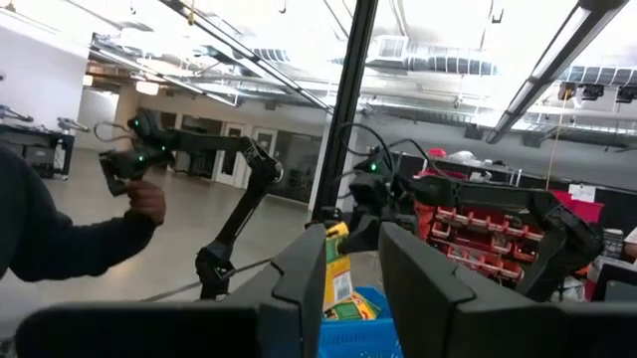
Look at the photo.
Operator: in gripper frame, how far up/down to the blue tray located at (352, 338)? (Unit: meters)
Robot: 0.29 m down
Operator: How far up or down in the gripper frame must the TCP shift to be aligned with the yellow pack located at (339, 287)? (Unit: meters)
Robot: 0.26 m down
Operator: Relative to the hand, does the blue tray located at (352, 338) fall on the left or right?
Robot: right
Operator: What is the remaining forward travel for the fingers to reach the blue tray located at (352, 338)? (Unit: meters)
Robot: 0.23 m
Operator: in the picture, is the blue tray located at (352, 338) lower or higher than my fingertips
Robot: lower
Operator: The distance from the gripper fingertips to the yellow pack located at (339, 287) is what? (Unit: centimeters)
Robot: 40 cm
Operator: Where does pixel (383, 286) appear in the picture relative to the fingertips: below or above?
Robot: below
